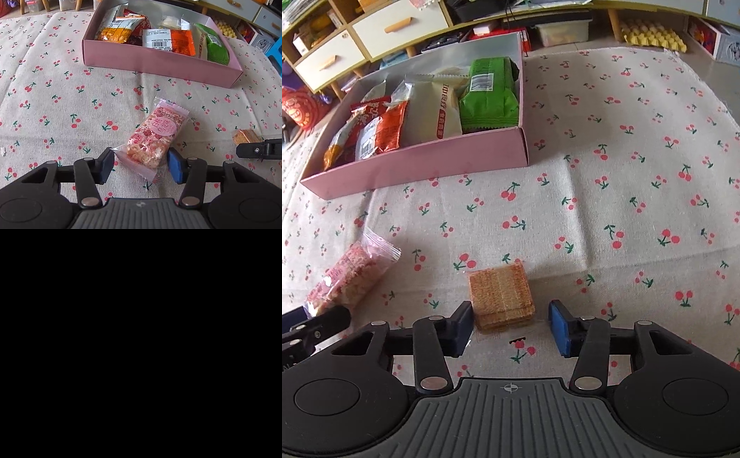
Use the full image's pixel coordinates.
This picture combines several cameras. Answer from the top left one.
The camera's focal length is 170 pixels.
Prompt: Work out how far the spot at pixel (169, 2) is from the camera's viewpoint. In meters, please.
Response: 0.888 meters

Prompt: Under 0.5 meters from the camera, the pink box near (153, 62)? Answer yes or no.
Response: yes

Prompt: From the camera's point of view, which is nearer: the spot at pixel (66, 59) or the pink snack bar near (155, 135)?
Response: the pink snack bar near (155, 135)

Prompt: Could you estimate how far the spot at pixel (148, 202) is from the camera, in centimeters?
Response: 6.1 centimeters

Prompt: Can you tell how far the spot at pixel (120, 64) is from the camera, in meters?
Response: 0.229 meters

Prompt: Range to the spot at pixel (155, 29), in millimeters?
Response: 230 millimeters

